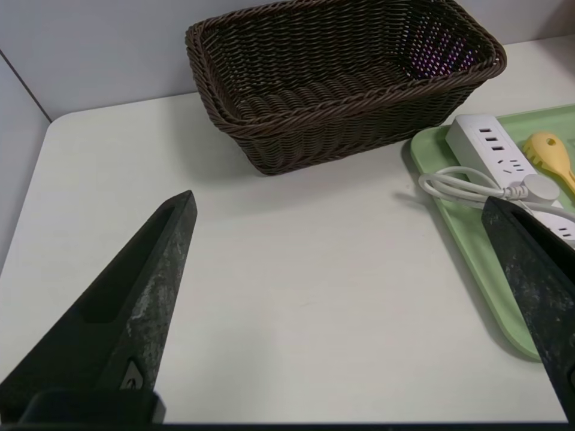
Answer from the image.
Q: Checking: how far is the dark wicker basket located at x=339, y=72 from my camera right now?
A: approx. 20.0 in
Q: Does the spot at x=238, y=130 or the spot at x=113, y=192 sit farther from the camera?
A: the spot at x=113, y=192
Q: From where the camera stands, is the spot at x=82, y=133 or the spot at x=412, y=108 closer?
A: the spot at x=412, y=108
